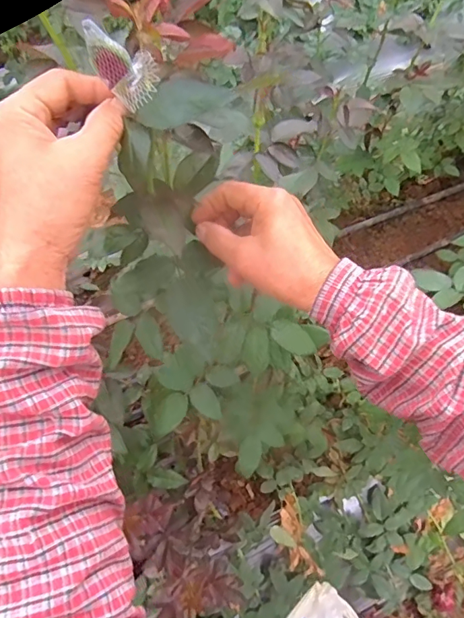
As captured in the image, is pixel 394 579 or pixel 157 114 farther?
pixel 394 579

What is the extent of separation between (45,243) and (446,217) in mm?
1275

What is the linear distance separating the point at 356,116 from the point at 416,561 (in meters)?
0.929

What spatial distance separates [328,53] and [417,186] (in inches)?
23.63

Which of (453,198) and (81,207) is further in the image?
(453,198)

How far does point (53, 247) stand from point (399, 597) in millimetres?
1111

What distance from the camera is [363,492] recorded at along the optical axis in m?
1.037

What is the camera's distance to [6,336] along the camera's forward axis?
0.262 metres

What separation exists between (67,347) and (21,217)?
7.9 cm

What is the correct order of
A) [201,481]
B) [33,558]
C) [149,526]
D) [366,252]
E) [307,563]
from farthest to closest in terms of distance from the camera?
[366,252] → [307,563] → [201,481] → [149,526] → [33,558]

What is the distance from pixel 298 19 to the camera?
0.779m

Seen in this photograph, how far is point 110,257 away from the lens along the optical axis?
0.420 m

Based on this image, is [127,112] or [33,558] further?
[127,112]

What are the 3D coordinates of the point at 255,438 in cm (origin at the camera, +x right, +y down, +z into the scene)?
(3.9, 21.2, 78.4)

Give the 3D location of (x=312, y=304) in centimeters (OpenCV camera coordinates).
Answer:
(6.1, -0.3, 36.6)

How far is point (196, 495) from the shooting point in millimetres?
794

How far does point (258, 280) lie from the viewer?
1.225 feet

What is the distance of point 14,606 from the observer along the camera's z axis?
0.237 metres

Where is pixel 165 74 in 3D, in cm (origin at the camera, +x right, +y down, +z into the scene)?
(-4.3, -15.2, 31.1)

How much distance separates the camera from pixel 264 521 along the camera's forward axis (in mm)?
951

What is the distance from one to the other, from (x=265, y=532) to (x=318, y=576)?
14.1 centimetres

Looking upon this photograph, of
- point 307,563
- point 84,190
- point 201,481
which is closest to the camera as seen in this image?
point 84,190

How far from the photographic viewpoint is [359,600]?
3.695ft
